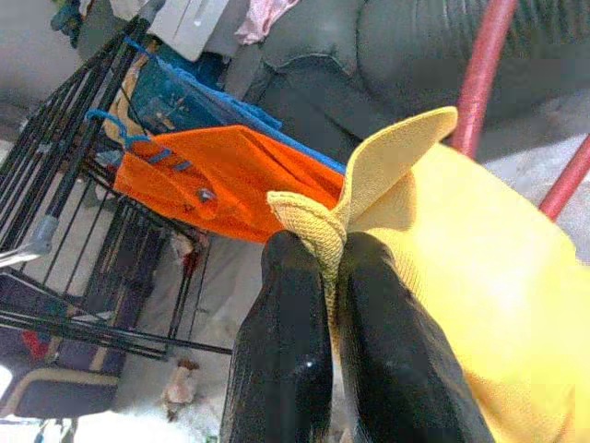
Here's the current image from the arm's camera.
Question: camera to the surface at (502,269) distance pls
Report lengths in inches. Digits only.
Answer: 4.3

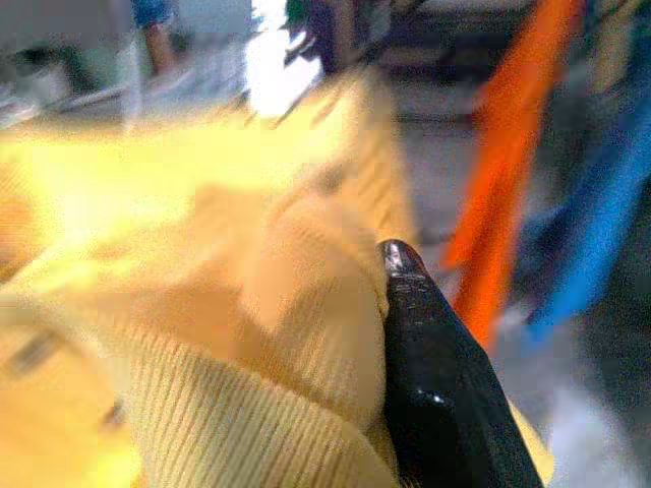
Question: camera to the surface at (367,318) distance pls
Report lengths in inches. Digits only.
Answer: 2.5

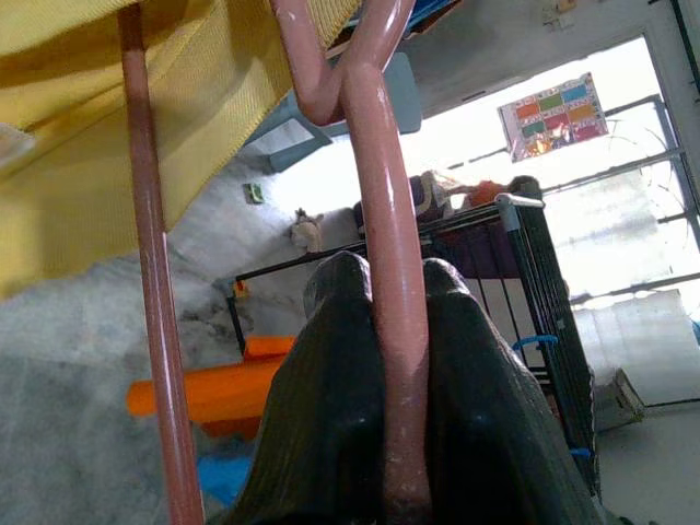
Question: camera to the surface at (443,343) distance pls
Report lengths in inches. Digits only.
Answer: 2.6

